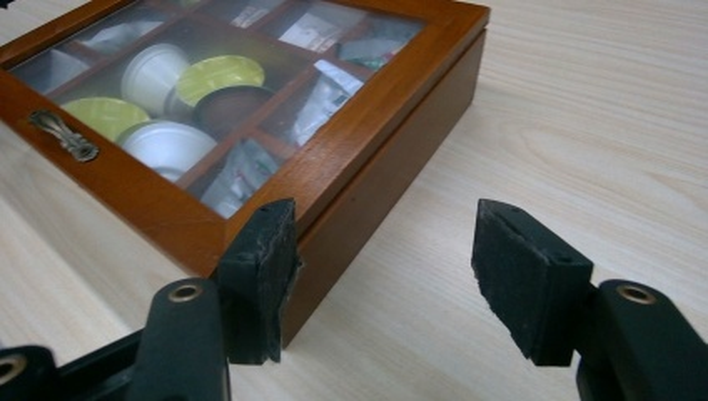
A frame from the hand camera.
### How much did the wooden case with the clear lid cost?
I can't tell its cost from the photo.

### Tell me how far into the scene the point at <658, 201> sits, measured from the camera. Answer in a sentence.
Looking through the camera, the point at <658, 201> is about 18.7 centimetres away.

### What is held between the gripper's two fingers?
Nothing

### Looking at this photo, what's the depth of the box at <351, 167>? Answer in a sentence.
The box at <351, 167> has a depth from the camera of 14.3 centimetres.

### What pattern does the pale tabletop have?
Streaky wood grain

